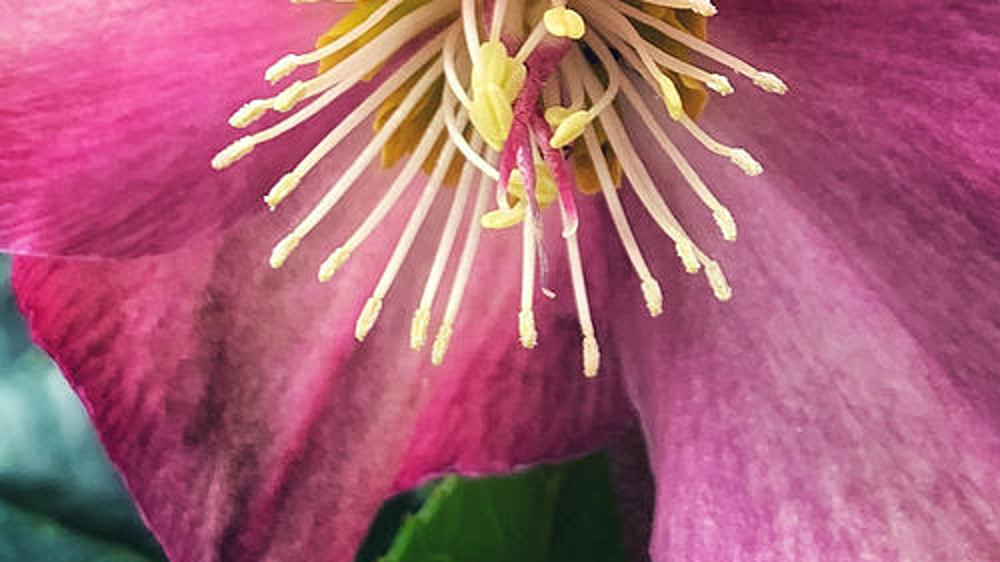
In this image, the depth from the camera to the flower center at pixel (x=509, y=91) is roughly 12.3 centimeters.
